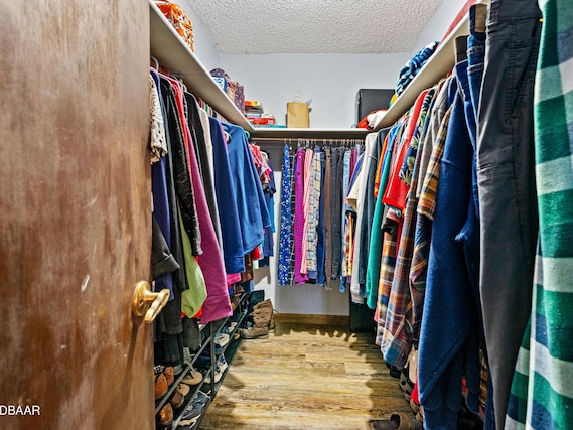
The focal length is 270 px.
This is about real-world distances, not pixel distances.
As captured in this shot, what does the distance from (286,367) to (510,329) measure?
1613 millimetres

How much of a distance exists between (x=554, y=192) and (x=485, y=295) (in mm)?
216

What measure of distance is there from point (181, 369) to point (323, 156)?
160 centimetres

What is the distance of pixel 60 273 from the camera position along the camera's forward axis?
0.38 m

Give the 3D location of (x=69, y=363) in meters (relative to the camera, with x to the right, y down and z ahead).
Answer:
(-0.33, 0.22, 0.40)

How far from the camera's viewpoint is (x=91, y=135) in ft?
1.43

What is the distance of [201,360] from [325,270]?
998 mm

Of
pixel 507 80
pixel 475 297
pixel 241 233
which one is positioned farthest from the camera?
pixel 241 233

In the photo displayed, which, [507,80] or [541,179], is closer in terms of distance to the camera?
[541,179]

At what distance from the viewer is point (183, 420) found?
49.2 inches

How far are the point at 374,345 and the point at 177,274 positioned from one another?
1.85 m

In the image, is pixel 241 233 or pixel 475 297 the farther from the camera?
pixel 241 233

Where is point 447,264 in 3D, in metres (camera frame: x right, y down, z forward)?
(0.37, 0.11, 0.63)

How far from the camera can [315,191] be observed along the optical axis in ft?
6.49

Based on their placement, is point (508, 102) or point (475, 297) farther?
point (475, 297)

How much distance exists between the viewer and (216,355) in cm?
169

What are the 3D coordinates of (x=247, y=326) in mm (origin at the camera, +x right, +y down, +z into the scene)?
(-330, 930, 2228)

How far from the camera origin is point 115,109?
0.50 metres

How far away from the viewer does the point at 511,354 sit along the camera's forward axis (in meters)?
0.46

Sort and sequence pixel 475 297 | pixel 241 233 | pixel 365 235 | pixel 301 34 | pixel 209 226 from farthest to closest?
pixel 301 34 > pixel 365 235 > pixel 241 233 > pixel 209 226 > pixel 475 297

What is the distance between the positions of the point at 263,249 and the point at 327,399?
3.17 ft

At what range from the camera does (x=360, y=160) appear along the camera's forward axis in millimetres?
1795

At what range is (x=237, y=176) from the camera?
4.15ft
